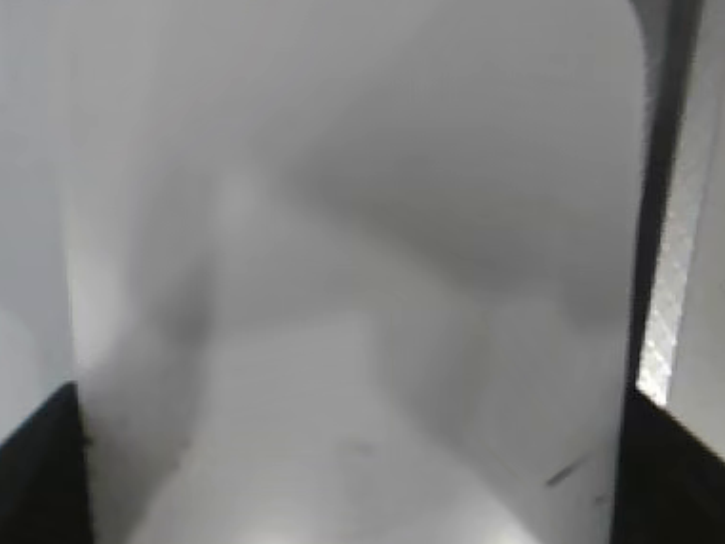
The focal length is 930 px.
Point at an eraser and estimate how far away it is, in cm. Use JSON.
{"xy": [354, 204], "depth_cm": 9.7}
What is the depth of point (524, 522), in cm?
10.7
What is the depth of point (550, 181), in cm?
9.7
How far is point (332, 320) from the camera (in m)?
0.100
